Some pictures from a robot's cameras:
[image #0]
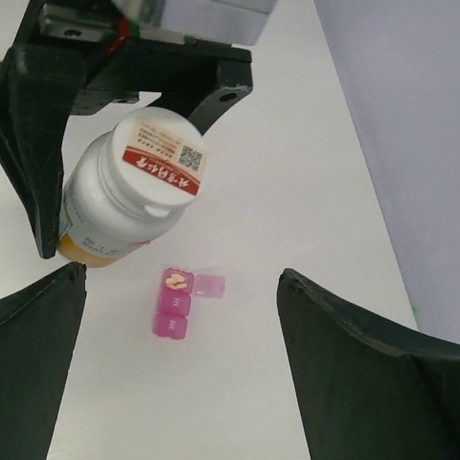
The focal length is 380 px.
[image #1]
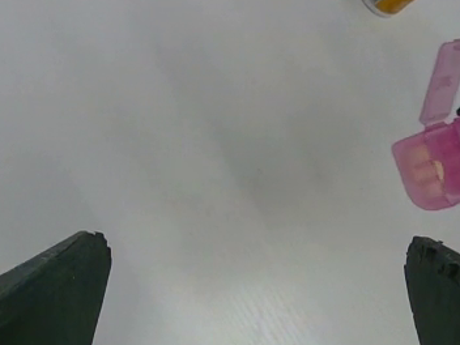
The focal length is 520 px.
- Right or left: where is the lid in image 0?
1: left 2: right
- 1: left
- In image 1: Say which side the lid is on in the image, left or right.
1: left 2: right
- 2: right
